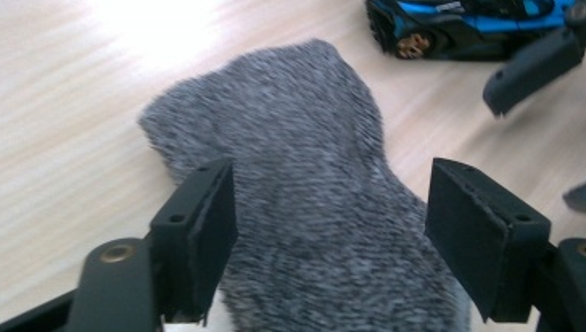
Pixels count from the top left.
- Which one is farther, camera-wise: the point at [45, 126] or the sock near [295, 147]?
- The point at [45, 126]
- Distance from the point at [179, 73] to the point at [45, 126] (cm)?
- ~7 cm
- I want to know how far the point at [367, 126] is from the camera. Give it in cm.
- ~15 cm
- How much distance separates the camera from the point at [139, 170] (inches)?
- ~6 in
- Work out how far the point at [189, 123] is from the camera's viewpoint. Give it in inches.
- ~6 in
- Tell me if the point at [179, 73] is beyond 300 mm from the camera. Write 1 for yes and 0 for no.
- 0
